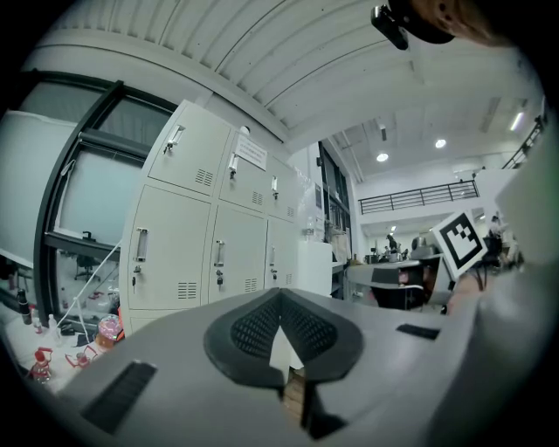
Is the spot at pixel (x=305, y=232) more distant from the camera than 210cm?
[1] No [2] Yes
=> [1] No
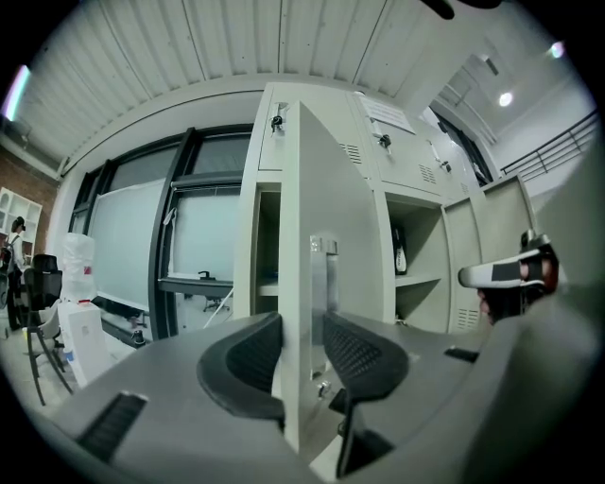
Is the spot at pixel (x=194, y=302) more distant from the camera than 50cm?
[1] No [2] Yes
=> [2] Yes
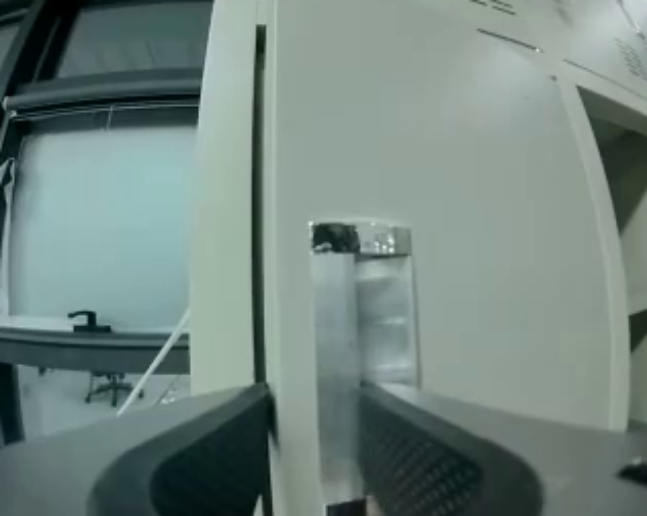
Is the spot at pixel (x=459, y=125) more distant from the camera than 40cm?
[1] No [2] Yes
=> [1] No
